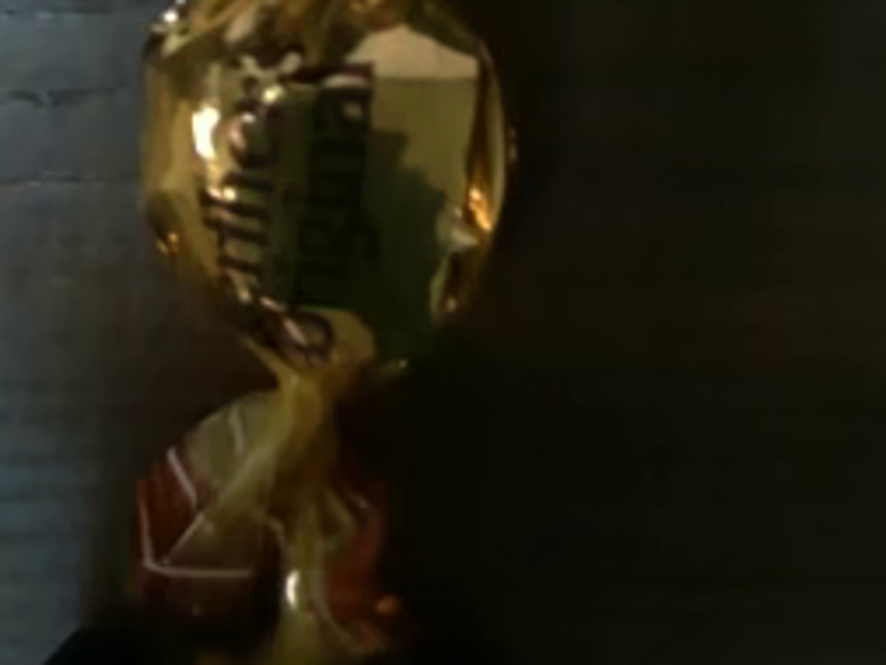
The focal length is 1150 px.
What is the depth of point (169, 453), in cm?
7.8
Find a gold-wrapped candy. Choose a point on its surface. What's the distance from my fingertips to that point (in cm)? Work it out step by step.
Where the fingertips would meet: at (302, 633), depth: about 9.9 cm
Gold-wrapped candy: at (323, 131), depth: about 6.3 cm
Forward = object depth - fingertip depth = 6.3 - 9.9 = -3.6 cm
Right of the fingertips: about 0.1 cm
Down from the fingertips: about -3.9 cm
Distance = sqrt(forward^2 + right^2 + down^2) = sqrt((-3.6)^2 + 0.1^2 + (-3.9)^2) = 5.3 cm
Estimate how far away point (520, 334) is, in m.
0.081
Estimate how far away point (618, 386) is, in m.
0.082
